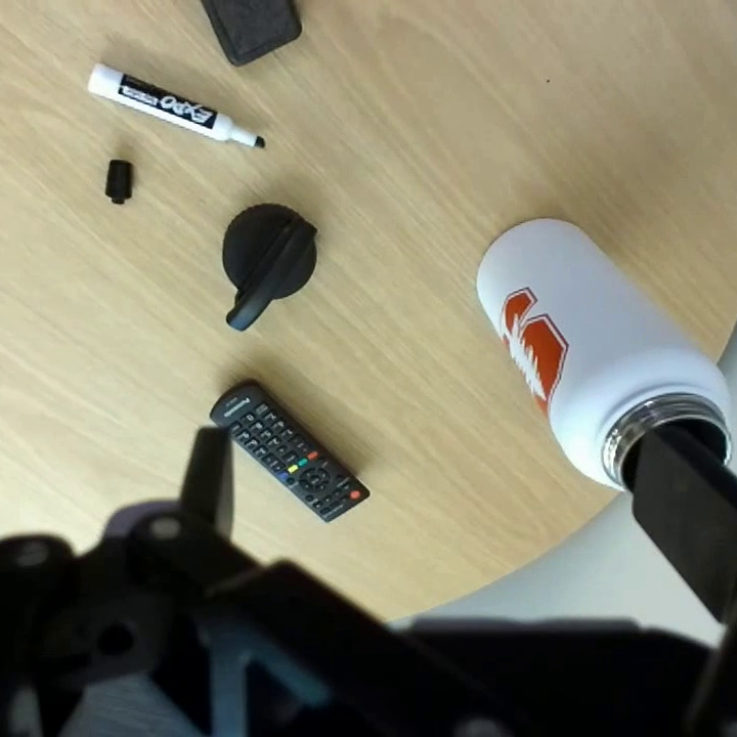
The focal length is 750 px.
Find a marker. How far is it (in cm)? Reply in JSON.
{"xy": [115, 85], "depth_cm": 47.4}
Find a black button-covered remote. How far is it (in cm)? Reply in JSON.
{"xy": [247, 413], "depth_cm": 59.7}
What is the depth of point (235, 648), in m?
0.092
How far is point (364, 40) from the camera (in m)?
0.483
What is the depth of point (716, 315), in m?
0.599
